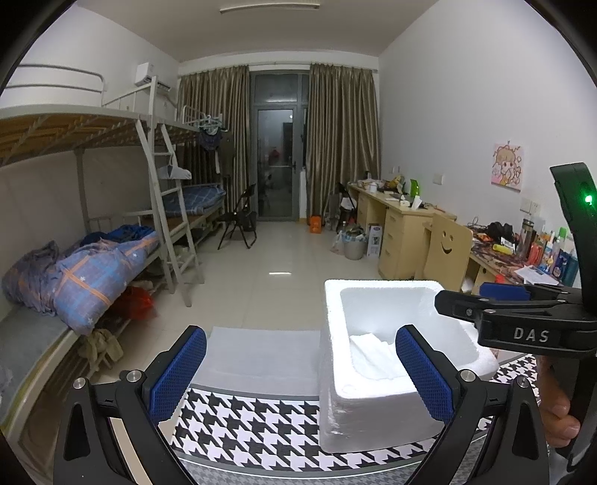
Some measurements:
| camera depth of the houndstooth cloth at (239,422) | 0.25 metres. |
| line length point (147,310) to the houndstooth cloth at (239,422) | 1.51 metres. |
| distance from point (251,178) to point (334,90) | 2.00 metres. |
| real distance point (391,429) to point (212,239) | 3.15 metres. |
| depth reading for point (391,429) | 0.18 metres. |
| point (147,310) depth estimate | 1.36 metres. |
